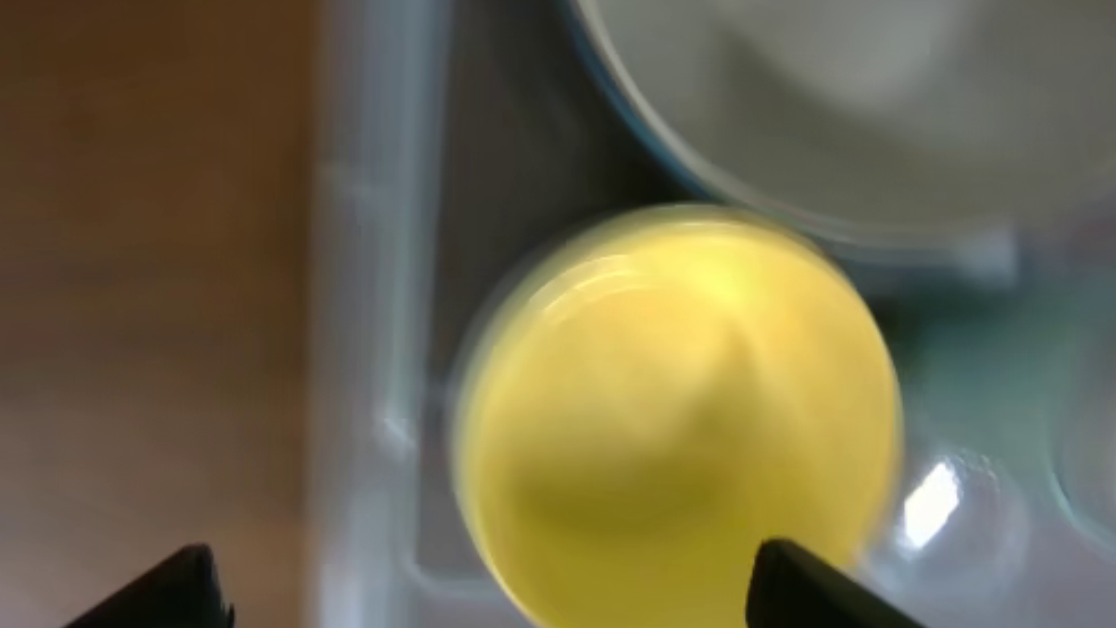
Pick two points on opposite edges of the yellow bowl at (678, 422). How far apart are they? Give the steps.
Physical size ≈ 12.9 cm
Edges: (492, 570), (854, 291)
Size in the image = √((854 − 492)² + (570 − 291)²) = 457 px
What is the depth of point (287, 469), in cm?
25.1
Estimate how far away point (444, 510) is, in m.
0.260
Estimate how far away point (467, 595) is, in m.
0.265
